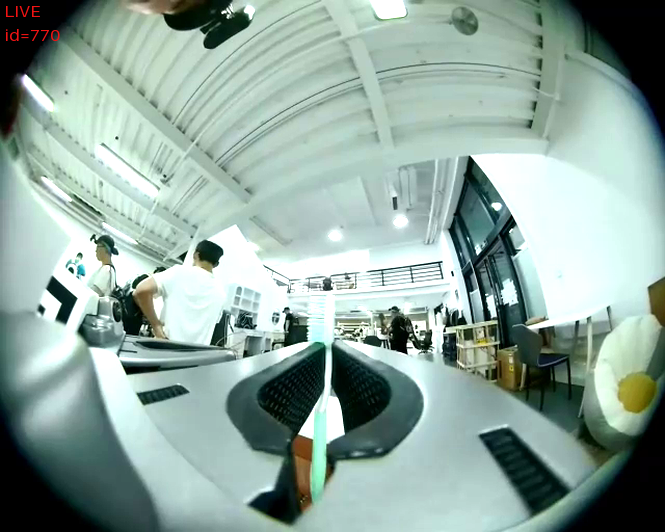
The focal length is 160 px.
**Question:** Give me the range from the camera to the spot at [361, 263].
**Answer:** Approx. 7.7 m.

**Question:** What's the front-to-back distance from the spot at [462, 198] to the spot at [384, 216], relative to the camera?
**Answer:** Approx. 2.5 m.

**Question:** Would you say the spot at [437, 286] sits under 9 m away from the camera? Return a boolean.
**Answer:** True

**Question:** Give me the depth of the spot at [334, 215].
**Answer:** Approx. 6.4 m.

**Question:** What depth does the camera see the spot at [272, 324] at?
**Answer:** Approx. 4.7 m.

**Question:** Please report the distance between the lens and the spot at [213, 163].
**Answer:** Approx. 1.4 m.

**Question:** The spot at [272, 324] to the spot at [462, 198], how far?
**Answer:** Approx. 7.0 m.

